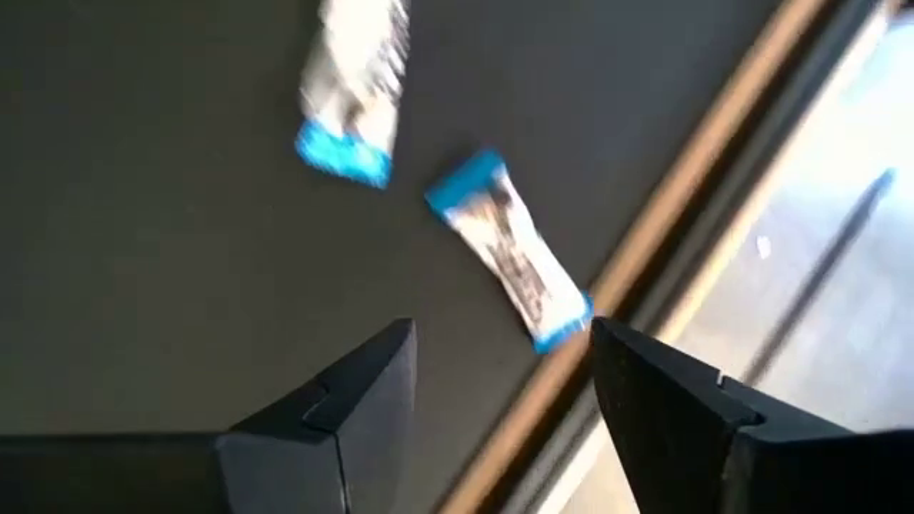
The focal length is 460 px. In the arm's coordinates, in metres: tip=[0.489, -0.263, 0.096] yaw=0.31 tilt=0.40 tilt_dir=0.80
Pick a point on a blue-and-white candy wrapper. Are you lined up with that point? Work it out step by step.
Blue-and-white candy wrapper: at (477, 202)
Going straight down, the gripper lands at: (415, 264)
Error right in the image ≈ 0.022 m
Error up in the image ≈ 0.027 m
Image right, in the arm's axes = (cos(yaw), sin(yaw)) = (cos(0.31), sin(0.31)) = (0.952, 0.305)
Image up, in the arm's axes = (-sin(yaw), cos(yaw)) = (-0.305, 0.952)
Move = error right × image right + error up × image up = 0.022 × (0.952, 0.305) + 0.027 × (-0.305, 0.952) = (0.013, 0.032) m
New position = tip + move = (0.489, -0.263) + (0.013, 0.032) = (0.502, -0.231) m
Length of the move = √(0.013² + 0.032²) = 0.035 m
Lined up (within 0.02 m)? 0.035 ≥ 0.02, so no
